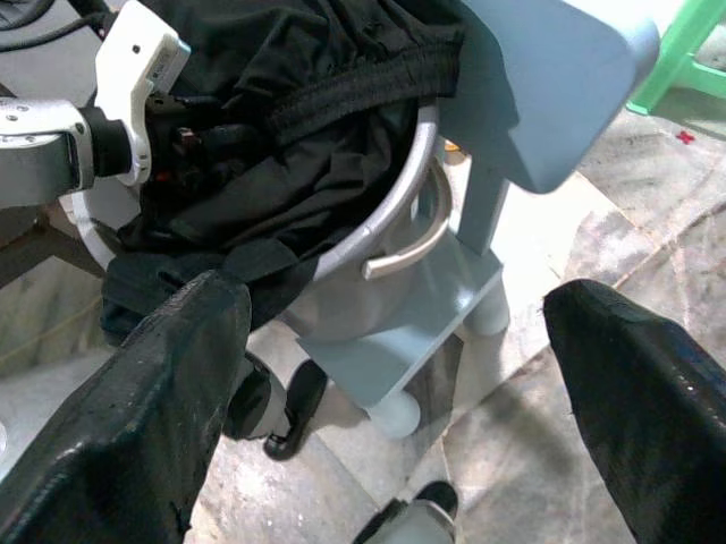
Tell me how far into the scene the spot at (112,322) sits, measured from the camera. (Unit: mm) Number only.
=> 328
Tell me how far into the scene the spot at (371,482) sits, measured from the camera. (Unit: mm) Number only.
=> 770
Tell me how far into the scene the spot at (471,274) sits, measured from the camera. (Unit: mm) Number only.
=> 613
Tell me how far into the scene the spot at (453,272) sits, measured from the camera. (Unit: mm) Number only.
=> 619
